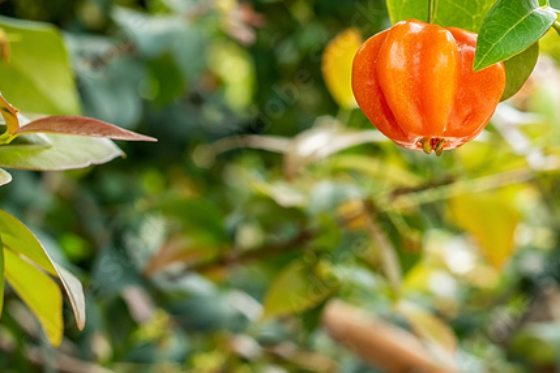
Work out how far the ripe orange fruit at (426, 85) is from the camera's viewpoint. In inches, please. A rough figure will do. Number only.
8
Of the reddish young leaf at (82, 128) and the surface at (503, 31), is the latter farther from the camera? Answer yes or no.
No.
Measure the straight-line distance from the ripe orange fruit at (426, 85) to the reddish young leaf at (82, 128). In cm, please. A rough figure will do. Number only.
7
